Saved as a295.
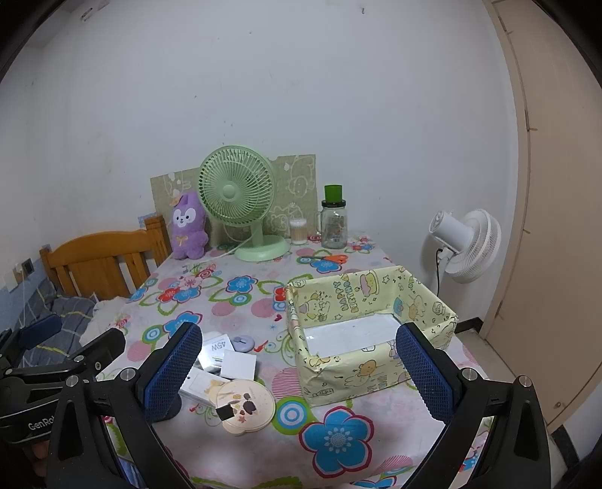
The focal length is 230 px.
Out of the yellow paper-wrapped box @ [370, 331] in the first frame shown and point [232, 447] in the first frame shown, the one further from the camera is the yellow paper-wrapped box @ [370, 331] in the first frame shown.
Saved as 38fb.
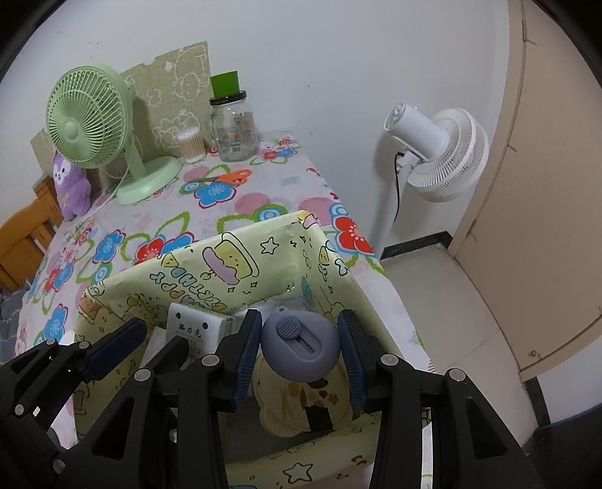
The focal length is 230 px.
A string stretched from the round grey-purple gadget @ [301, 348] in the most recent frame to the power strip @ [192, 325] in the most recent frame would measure 0.068 metres.
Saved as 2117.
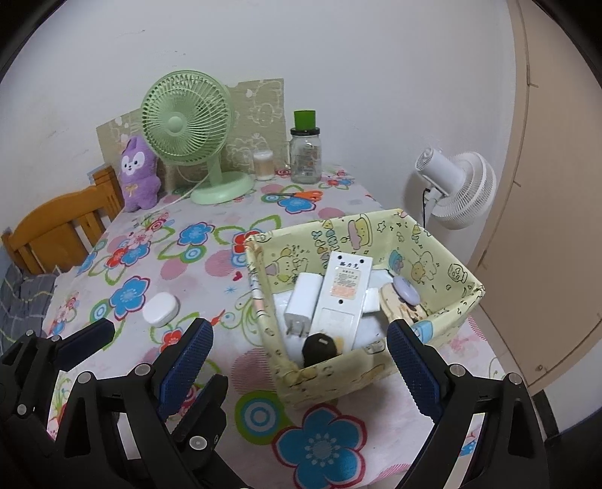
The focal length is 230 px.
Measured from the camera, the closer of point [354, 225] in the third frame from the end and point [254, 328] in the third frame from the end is point [254, 328] in the third frame from the end.
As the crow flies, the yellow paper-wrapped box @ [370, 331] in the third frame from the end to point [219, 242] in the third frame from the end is 0.629 metres.
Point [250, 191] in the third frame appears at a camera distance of 0.547 metres.
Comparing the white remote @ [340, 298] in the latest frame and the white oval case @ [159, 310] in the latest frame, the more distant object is the white oval case.
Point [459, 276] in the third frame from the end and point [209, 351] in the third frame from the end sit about 0.784 metres from each other.
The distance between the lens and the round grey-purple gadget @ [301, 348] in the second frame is 0.108 metres.
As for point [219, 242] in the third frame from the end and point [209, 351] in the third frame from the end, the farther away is point [219, 242] in the third frame from the end.
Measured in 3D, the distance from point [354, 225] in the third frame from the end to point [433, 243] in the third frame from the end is 0.380 metres.
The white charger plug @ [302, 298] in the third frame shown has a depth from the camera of 0.228 metres.
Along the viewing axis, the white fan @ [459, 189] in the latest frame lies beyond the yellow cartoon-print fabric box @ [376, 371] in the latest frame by 0.434 metres.
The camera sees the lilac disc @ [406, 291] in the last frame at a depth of 0.235 metres.
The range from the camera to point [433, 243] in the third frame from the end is 0.866 metres.
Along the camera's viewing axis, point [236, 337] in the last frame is 0.252 metres out.
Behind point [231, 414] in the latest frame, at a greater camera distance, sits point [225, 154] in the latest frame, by 0.424 metres.
